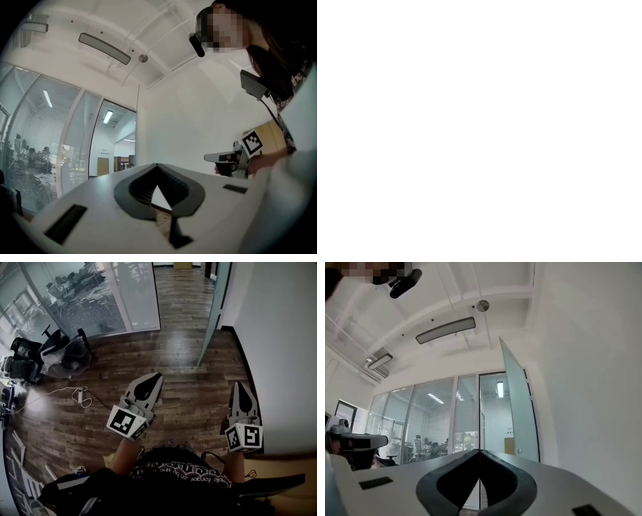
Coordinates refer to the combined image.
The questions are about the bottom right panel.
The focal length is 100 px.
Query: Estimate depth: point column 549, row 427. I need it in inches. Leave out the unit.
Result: 49.7
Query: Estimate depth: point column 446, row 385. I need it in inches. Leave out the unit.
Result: 78.0
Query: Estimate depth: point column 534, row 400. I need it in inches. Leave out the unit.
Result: 59.4
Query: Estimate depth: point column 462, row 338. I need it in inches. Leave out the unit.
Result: 103.6
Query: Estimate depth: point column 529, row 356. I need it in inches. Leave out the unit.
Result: 76.5
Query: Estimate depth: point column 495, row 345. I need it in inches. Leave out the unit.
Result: 89.1
